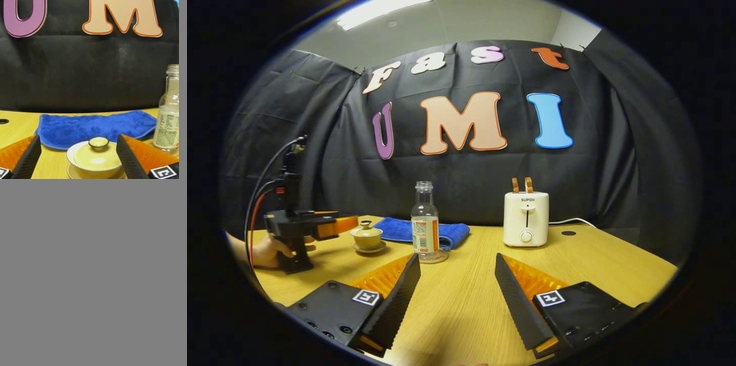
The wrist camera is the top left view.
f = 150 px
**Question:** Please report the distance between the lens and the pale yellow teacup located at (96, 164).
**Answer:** 0.155 meters

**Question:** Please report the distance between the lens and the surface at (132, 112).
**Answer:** 0.446 meters

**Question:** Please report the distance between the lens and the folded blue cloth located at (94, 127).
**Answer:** 0.338 meters

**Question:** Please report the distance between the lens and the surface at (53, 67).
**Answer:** 0.514 meters

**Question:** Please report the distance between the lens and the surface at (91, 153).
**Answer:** 0.173 meters

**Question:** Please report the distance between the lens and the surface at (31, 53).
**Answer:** 0.494 meters

